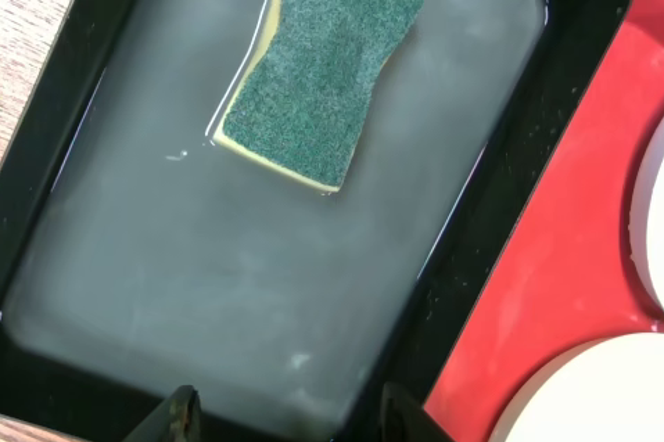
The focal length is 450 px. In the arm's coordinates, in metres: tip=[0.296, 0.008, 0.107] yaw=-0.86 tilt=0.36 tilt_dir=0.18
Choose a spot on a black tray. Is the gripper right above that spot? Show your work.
Black tray: at (194, 305)
Spot straight below the gripper: (242, 286)
Error right in the picture ~ -0.021 m
Error up in the picture ~ -0.008 m
Picture right, in the arm's axes = (cos(yaw), sin(yaw)) = (cos(-0.86), sin(-0.86)) = (0.652, -0.758)
Picture up, in the arm's axes = (-sin(yaw), cos(yaw)) = (0.758, 0.652)
Move = error right * picture right + error up * picture up = -0.021 * (0.652, -0.758) + (-0.008) * (0.758, 0.652) = (-0.020, 0.011) m
Target = tip + move = (0.296, 0.008) + (-0.020, 0.011) = (0.276, 0.019) m
Length of the move = sqrt((-0.020)**2 + 0.011**2) = 0.023 m
Lined up (within 0.02 m)? 0.023 >= 0.02, so no
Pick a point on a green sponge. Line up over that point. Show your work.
Green sponge: at (319, 90)
Spot straight below the gripper: (242, 286)
Error right in the picture ~ 0.028 m
Error up in the picture ~ 0.084 m
Picture right, in the arm's axes = (cos(yaw), sin(yaw)) = (cos(-0.86), sin(-0.86)) = (0.652, -0.758)
Picture up, in the arm's axes = (-sin(yaw), cos(yaw)) = (0.758, 0.652)
Move = error right * picture right + error up * picture up = 0.028 * (0.652, -0.758) + 0.084 * (0.758, 0.652) = (0.082, 0.034) m
Target = tip + move = (0.296, 0.008) + (0.082, 0.034) = (0.378, 0.042) m
Length of the move = sqrt(0.082**2 + 0.034**2) = 0.089 m
Already lined up (within 0.02 m)? 0.089 >= 0.02, so no
